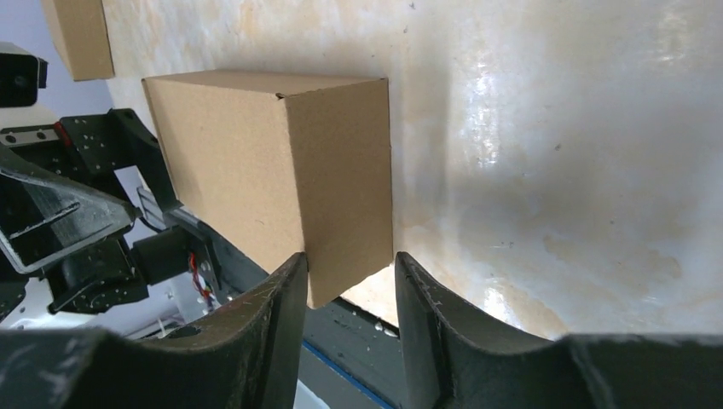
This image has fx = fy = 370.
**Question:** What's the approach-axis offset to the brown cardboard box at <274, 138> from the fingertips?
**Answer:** 2.8cm.

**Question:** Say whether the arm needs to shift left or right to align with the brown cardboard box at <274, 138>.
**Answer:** Left.

